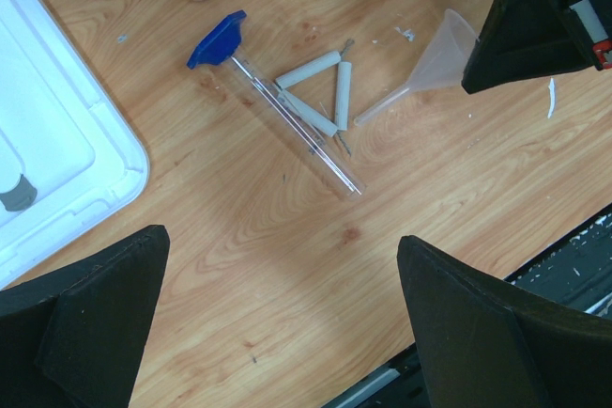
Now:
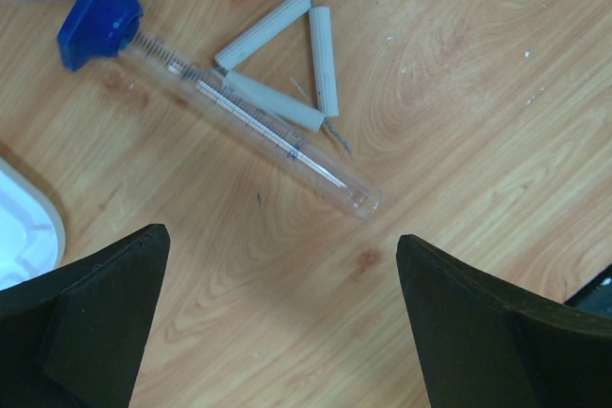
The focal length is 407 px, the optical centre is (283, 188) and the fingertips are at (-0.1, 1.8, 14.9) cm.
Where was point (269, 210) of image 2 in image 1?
[289, 187]
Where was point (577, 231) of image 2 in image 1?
[495, 241]
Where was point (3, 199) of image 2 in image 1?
[113, 144]
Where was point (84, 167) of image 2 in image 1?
[171, 134]
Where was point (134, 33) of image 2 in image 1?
[231, 55]
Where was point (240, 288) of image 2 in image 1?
[258, 240]
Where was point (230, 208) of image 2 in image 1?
[263, 180]
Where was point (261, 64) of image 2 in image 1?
[303, 89]
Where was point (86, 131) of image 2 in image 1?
[180, 110]
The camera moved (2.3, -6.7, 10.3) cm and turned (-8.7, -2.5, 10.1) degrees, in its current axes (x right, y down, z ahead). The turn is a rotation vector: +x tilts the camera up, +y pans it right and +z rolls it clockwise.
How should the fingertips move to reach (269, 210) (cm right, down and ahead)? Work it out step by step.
Match in image 1: (289, 187)
Lens distortion: small
Corrected for the turn = (289, 187) rotated by (8.7, 2.5, -10.1) degrees = (301, 122)
Parallax in y = 122 - 210 = -88 px
Pixels from centre = 122 - 188 = -66 px
Depth = (focal length × move down - pixels from centre × move ahead) / parallax = (407 × (-6.7) - (-66) × 10.3) / (-88) = (-2726.9 - (-679.8)) / (-88) = -2047.1 / (-88) = 23.3 cm
Right of the camera = (x - centre x) × depth / focal length = (269 - 283) × 23.3 / 407 = -0.8 cm
Down from the camera = (y - centre y) × depth / focal length = (210 - 188) × 23.3 / 407 = 1.3 cm
From the fingertips = (right, down, depth) - fingertips = (-0.8, 1.3, 23.3) - (-0.1, 1.8, 14.9) = (-0.7, -0.5, 8.4) cm
Would closing now pinch that exact spot? no
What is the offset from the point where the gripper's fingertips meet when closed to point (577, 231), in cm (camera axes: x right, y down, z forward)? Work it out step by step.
Match in image 1: (495, 241)
Lens distortion: small
Corrected for the turn = (495, 241) rotated by (8.7, 2.5, -10.1) degrees = (518, 139)
Parallax in y = 139 - 231 = -92 px
Pixels from centre = 139 - 188 = -49 px
Depth = (focal length × move down - pixels from centre × move ahead) / parallax = (407 × (-6.7) - (-49) × 10.3) / (-92) = (-2726.9 - (-504.7)) / (-92) = -2222.2 / (-92) = 24.2 cm
Right of the camera ≈ 17.8 cm
Down from the camera ≈ 2.6 cm
From the fingertips = (right, down, depth) - fingertips = (17.8, 2.6, 24.2) - (-0.1, 1.8, 14.9) = (17.9, 0.8, 9.3) cm
Would closing now pinch that exact spot? no
